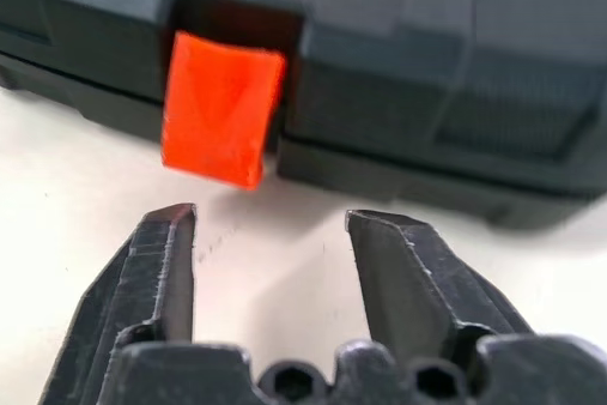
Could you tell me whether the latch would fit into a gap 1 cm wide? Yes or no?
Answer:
No
